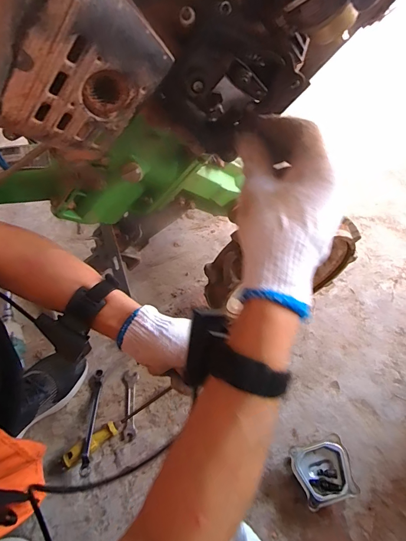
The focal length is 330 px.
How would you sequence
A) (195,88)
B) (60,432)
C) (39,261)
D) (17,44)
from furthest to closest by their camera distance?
(60,432) > (39,261) > (195,88) > (17,44)

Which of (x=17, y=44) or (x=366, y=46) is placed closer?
(x=17, y=44)

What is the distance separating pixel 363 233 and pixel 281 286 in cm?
85.1

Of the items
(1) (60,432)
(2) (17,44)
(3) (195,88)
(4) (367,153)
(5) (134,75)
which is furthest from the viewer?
(4) (367,153)

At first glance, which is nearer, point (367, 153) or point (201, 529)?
point (201, 529)

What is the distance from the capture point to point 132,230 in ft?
2.408

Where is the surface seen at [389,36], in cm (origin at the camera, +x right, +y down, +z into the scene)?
(62.9, -78.8, 111.4)

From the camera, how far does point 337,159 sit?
1.056m

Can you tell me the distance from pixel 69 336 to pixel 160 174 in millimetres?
308

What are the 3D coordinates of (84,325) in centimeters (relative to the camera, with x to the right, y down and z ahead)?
(-15.4, 7.1, 42.7)

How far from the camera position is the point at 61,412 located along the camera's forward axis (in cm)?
72.3

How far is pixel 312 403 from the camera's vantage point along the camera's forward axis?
2.500 ft

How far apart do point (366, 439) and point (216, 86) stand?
786 mm

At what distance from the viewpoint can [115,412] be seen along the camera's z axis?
72.4 centimetres

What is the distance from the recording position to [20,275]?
39.5 cm

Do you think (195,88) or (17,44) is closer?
(17,44)

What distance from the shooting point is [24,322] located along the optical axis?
823 mm

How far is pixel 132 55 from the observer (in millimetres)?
210

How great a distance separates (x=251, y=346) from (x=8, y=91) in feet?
0.762

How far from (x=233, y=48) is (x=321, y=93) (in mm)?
937

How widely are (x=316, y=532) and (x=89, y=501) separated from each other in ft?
1.467

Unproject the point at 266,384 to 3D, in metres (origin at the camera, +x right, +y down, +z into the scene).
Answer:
(0.047, 0.084, 0.244)

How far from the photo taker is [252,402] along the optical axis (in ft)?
0.807
